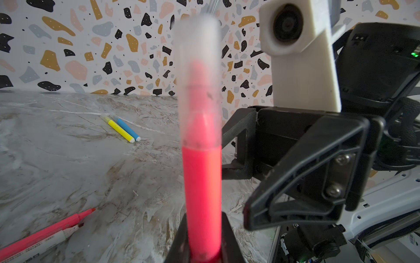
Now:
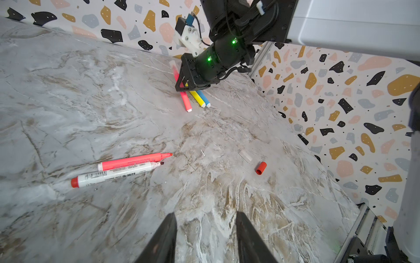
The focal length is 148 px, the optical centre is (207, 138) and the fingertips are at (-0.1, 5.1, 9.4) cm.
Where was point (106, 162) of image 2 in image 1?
out of view
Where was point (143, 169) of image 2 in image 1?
[51, 243]
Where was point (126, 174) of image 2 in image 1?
[23, 260]
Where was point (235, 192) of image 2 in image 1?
[176, 222]
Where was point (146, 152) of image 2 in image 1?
[57, 219]
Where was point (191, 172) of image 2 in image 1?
[122, 220]
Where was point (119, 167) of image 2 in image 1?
[11, 256]
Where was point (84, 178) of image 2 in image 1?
out of view
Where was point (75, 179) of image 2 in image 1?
out of view
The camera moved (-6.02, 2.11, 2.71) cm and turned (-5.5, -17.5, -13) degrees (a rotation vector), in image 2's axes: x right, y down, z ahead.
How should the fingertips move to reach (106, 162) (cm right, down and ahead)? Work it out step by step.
In image 1: out of view, so can't triangulate
Estimated depth: about 23.6 cm
Right of the camera: about -16.2 cm
Down from the camera: about 3.6 cm
Offset = (right, down, depth) - fingertips = (-16.2, 3.6, 23.6) - (-0.1, 5.1, 9.4) = (-16.1, -1.5, 14.2) cm
Would closing now pinch that exact spot? no
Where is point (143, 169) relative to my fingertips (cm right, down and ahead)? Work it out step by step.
In image 1: (51, 243)
Lens distortion: small
With the camera's turn undone = (51, 243) rotated by (5.5, 17.5, 13) degrees = (117, 180)
Disparity in x = 117 - 143 = -26 px
Pixels from centre = 117 - 207 = -90 px
Depth = (focal length * move right - pixels from centre * move ahead) / disparity = (148 * (-6.02) - (-90) * 2.71) / (-26) = (-890.96 - (-243.9)) / (-26) = -647.06 / (-26) = 24.9 cm
Right of the camera: about -10.8 cm
Down from the camera: about 4.9 cm
Offset = (right, down, depth) - fingertips = (-10.8, 4.9, 24.9) - (-0.1, 5.1, 9.4) = (-10.7, -0.2, 15.5) cm
Would closing now pinch that exact spot? no
